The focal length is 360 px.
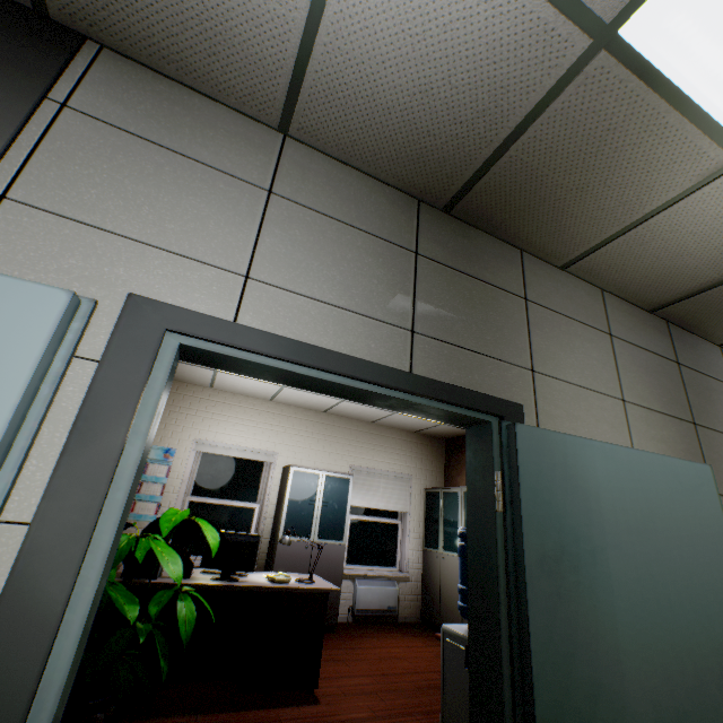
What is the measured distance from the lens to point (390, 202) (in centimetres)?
203

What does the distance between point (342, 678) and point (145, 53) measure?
5211 millimetres

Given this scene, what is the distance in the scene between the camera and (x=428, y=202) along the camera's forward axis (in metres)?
2.13

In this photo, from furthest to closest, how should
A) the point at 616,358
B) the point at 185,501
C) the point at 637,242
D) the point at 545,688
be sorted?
1. the point at 185,501
2. the point at 616,358
3. the point at 637,242
4. the point at 545,688

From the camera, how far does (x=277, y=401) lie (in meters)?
6.42

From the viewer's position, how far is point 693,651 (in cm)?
166

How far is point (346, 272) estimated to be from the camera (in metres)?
1.74

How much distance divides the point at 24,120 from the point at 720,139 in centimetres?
290

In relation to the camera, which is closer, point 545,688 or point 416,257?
point 545,688

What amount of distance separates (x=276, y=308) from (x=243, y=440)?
504cm

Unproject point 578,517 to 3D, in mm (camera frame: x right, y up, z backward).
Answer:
(1022, -735, -1699)

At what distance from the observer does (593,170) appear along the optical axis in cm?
184

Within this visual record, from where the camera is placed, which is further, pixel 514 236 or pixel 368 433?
pixel 368 433

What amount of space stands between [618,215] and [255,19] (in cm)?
207

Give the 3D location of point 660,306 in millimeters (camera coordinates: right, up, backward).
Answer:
(2346, 430, -2838)

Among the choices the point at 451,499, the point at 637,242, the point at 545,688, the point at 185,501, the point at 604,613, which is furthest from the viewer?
the point at 451,499

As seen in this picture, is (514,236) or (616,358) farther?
(616,358)

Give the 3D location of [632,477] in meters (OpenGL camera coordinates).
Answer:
(1.43, -0.61, -1.91)

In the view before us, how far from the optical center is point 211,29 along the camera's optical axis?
4.80 ft

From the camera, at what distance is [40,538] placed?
976 mm

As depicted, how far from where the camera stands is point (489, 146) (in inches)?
70.3

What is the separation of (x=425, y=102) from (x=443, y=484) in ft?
22.9

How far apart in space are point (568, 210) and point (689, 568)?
1990 millimetres
